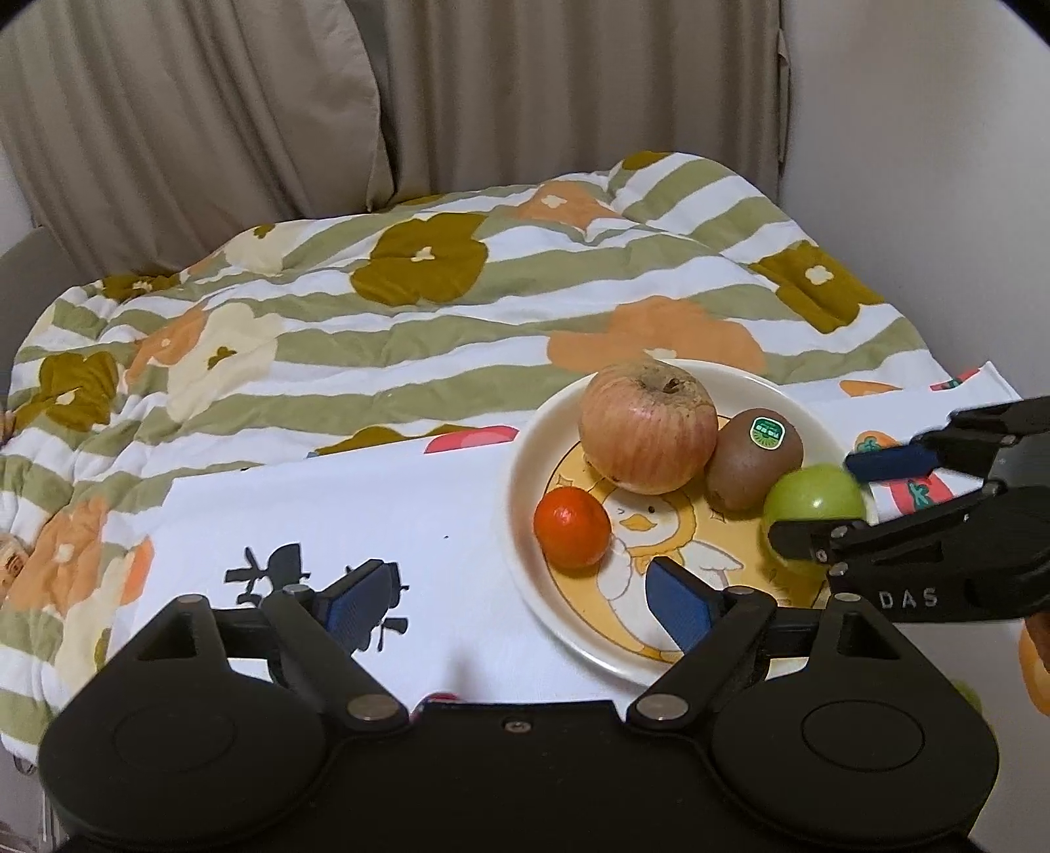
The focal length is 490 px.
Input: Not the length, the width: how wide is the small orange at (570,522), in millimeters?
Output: 34
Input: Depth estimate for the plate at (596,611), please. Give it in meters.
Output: 0.221
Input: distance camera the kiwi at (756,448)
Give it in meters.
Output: 0.228
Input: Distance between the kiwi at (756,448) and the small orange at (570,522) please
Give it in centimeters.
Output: 10.3
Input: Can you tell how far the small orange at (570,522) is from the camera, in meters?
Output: 0.219
